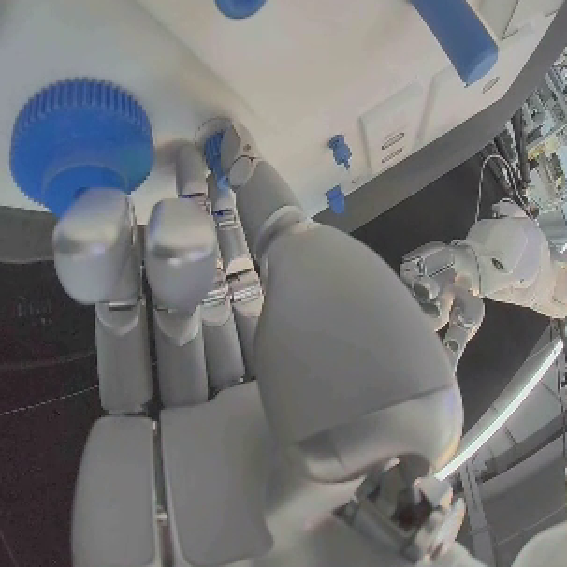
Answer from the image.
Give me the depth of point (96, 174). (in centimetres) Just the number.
7

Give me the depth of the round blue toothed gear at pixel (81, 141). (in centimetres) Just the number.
6

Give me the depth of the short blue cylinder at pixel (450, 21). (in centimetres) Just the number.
5

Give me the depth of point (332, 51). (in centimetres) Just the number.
8

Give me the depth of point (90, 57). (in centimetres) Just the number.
5

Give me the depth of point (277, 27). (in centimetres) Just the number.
6

